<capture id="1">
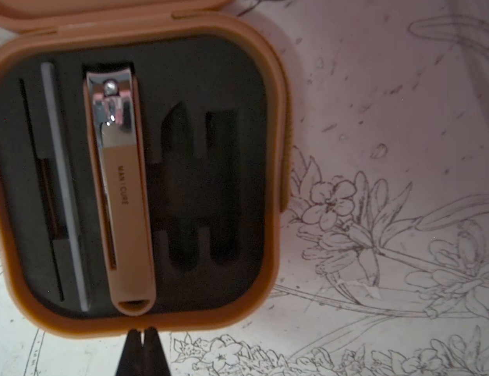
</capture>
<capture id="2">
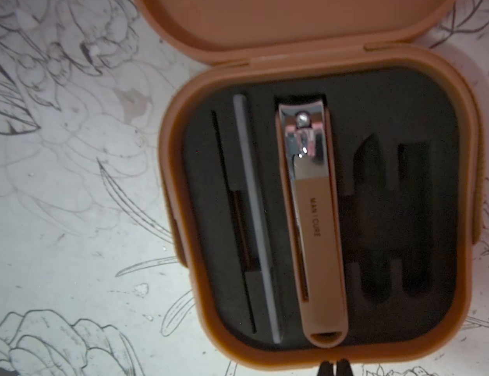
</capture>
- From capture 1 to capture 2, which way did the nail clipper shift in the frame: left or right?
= right
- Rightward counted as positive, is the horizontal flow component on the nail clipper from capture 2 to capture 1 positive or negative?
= negative
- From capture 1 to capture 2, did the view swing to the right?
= no
